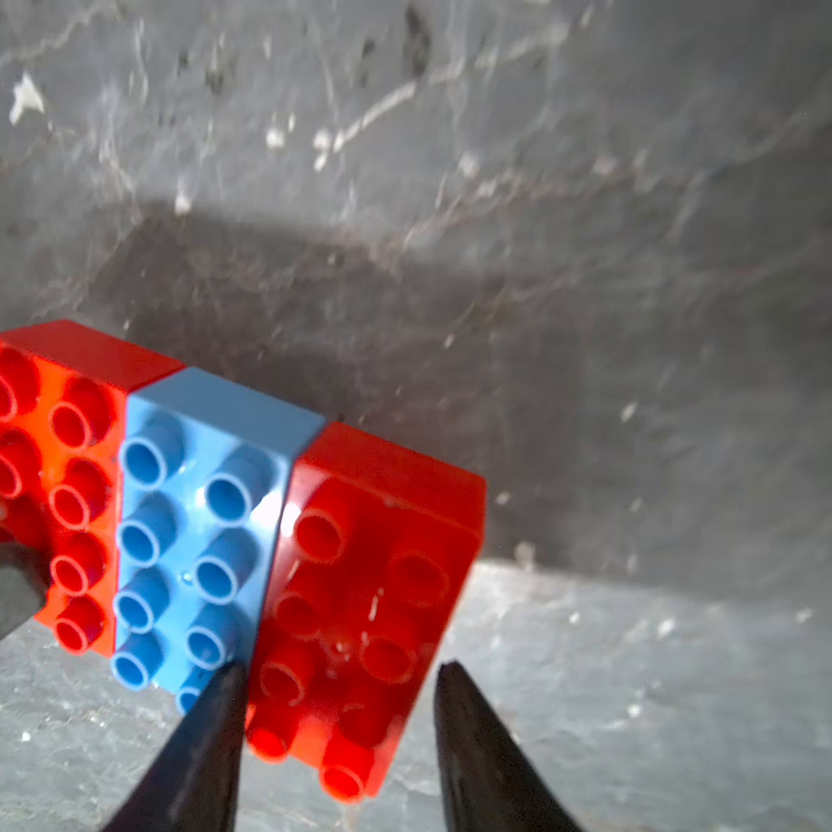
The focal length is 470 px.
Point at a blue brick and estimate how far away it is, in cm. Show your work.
Pixel: (200, 519)
Opposite edges: (121, 519), (271, 566)
Size in the image = sqrt((271 - 121)^2 + (566 - 519)^2) = 157 px
Actual size: about 2.8 cm
Distance = focal length * actual size / size in the image = 470 * 2.8 / 157 = 8.4 cm
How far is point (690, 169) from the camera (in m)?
0.079
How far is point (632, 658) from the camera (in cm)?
11.0
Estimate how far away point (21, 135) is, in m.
0.114
